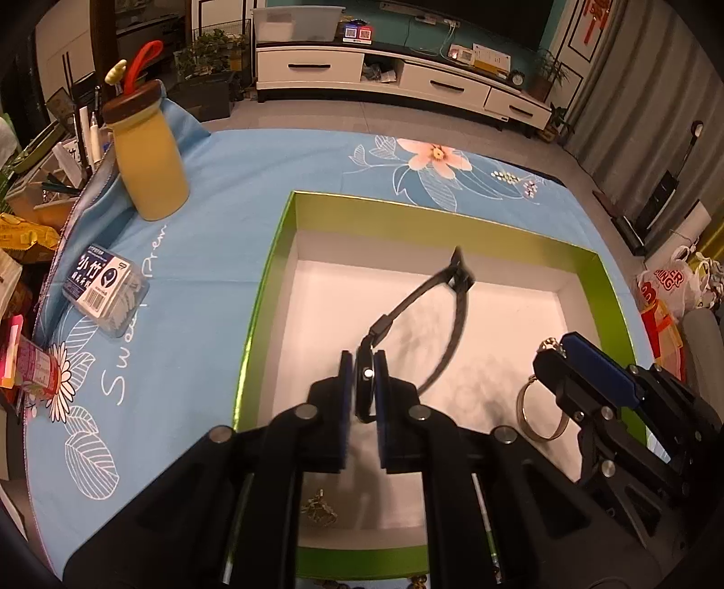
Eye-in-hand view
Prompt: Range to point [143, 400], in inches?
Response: 5.6 in

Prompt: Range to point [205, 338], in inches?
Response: 7.1 in

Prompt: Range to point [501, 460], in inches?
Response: 2.1 in

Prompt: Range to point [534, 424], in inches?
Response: 6.8 in

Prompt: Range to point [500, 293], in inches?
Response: 9.3 in

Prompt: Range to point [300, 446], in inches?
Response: 2.7 in

